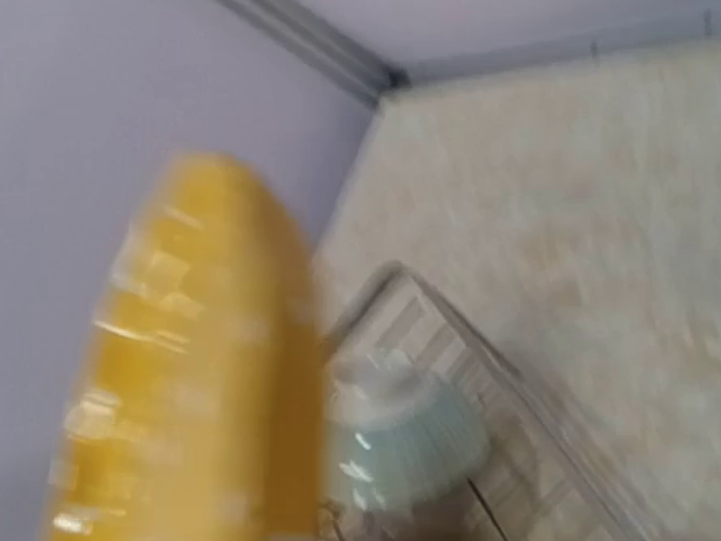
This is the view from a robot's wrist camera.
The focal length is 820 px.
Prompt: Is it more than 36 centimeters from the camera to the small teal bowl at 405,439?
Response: yes

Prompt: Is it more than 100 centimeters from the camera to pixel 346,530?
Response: no

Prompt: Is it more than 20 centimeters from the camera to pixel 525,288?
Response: yes

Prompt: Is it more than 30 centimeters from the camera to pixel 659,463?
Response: yes

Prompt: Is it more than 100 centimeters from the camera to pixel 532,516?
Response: no

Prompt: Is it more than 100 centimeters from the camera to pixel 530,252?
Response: no

